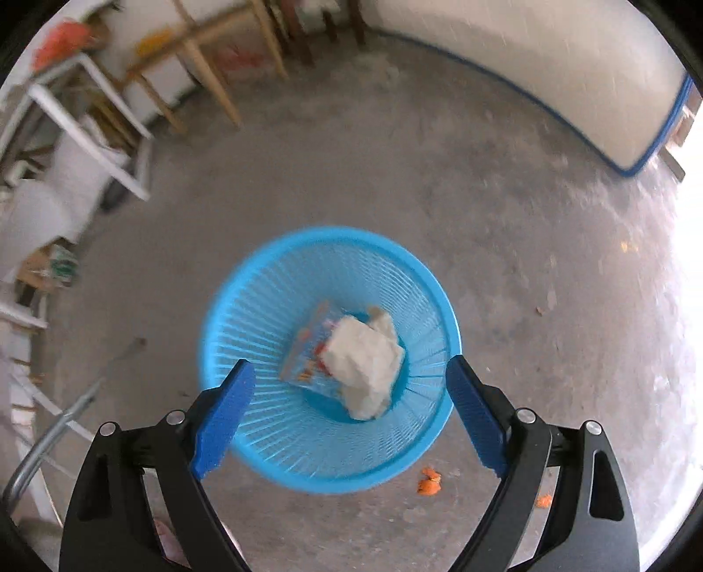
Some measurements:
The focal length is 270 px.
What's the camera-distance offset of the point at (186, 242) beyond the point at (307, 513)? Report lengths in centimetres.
About 25.0 centimeters.
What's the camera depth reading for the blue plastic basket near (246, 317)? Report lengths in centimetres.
Maybe 27.4 centimeters.
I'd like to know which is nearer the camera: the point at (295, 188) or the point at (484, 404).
Going with the point at (484, 404).
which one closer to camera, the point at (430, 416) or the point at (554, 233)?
Looks like the point at (430, 416).
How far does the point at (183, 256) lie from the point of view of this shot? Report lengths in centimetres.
It's roughly 58.3 centimeters from the lens.
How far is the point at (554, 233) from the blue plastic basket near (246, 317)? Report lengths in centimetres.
Close to 56.0 centimeters.
